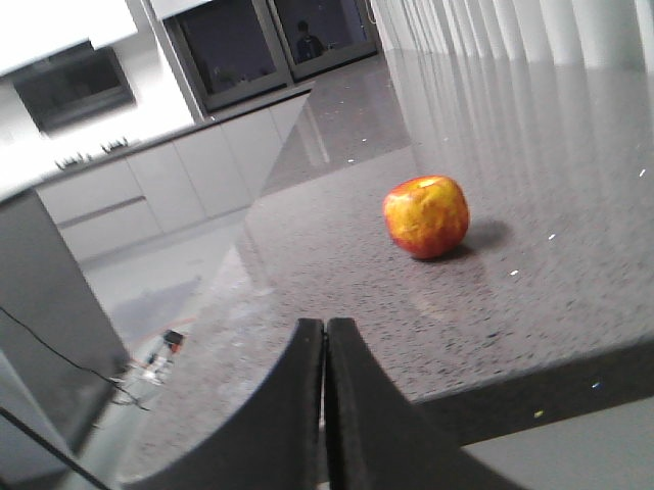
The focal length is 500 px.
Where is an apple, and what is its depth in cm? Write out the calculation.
Position in the image: (425, 209)
Opposite edges: (390, 231), (465, 201)
Apparent size = √((465 - 390)² + (231 - 201)²) = 81 px
Physical size ≈ 6.7 cm
Depth = focal length · physical size / apparent size = 500 · 6.7 / 81 = 41.4 cm
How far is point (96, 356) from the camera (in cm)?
224.3
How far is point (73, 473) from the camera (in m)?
1.852
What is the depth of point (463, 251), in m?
0.431
